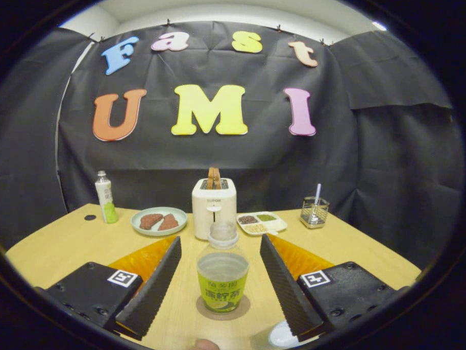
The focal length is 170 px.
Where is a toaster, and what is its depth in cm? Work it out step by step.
Pixel: (213, 201)
Endpoints: (192, 209), (236, 208)
Size in pixels = √((236 - 192)² + (209 - 208)²) = 44 px
Physical size ≈ 12.0 cm
Distance = focal length · physical size / size in pixels = 170 · 12.0 / 44 = 46.4 cm
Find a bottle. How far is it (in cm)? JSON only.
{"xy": [104, 185], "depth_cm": 45.5}
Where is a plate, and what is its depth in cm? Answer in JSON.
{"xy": [161, 209], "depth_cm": 59.3}
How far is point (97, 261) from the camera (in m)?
0.242
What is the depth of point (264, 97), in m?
0.702
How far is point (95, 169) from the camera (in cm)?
63.8
